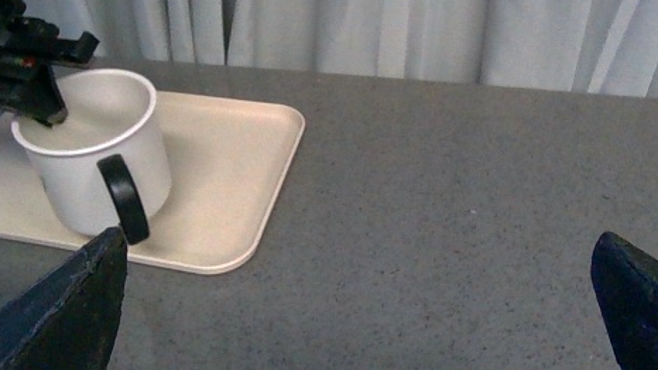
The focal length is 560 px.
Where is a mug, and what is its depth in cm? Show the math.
Position in the image: (102, 164)
Edges: (45, 190), (159, 127)
Span in pixels = √((159 − 45)² + (190 − 127)²) = 130 px
True span ≈ 9.3 cm
Depth = focal length × true span / span in pixels = 560 × 9.3 / 130 = 40.1 cm
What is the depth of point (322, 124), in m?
0.58
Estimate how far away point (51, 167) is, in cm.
38.4
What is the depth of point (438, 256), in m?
0.42
